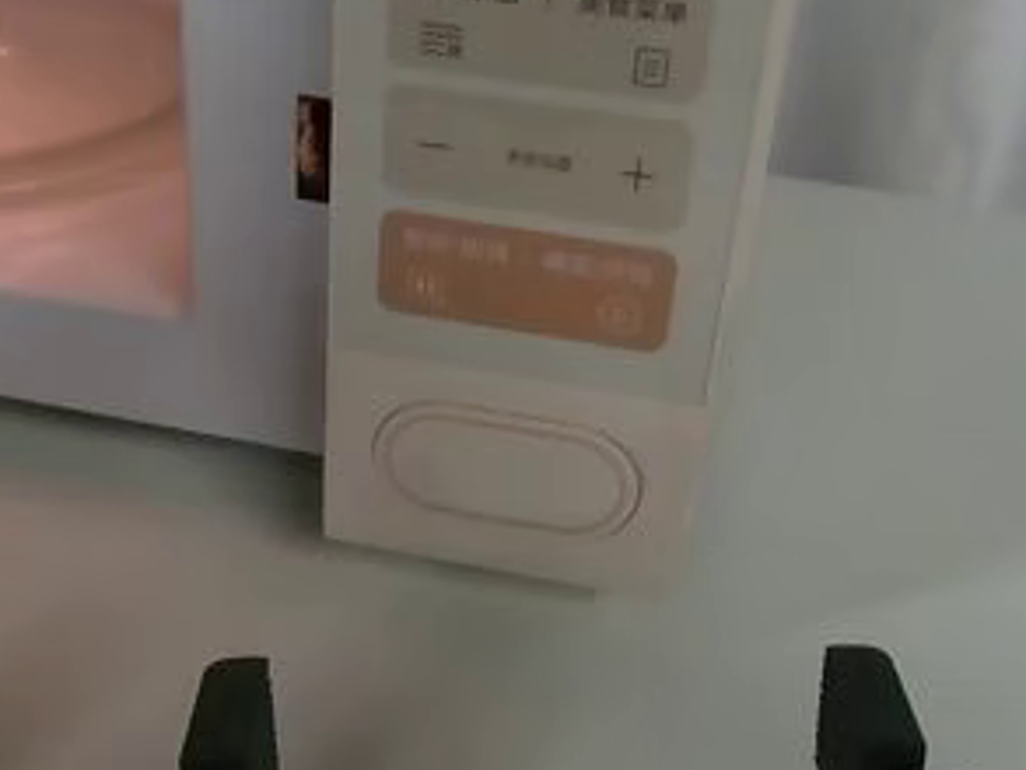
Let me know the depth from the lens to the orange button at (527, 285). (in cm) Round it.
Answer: 27 centimeters
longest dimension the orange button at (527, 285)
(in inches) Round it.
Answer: 2 inches
